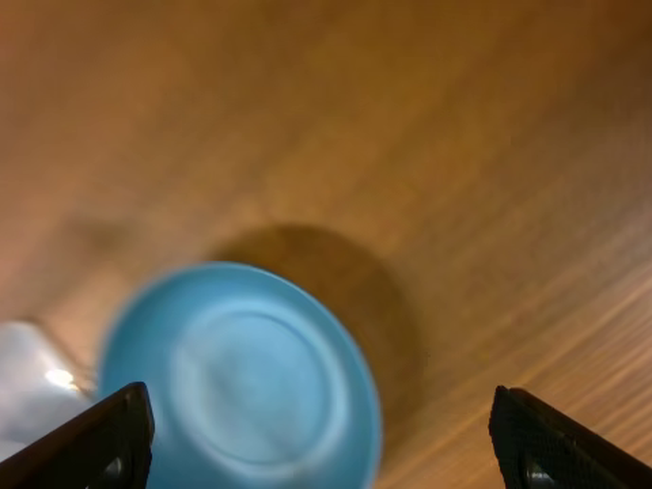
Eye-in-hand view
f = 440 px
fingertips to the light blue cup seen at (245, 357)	246 mm
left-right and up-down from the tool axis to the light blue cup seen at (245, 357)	left 66 mm, down 142 mm
